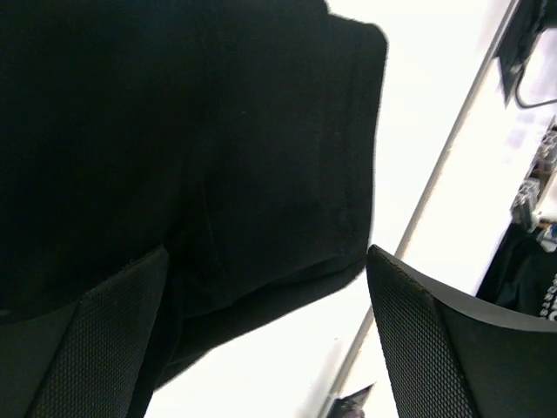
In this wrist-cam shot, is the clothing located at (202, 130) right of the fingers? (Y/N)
N
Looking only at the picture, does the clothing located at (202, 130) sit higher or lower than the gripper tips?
higher
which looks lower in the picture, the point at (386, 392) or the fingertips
the point at (386, 392)
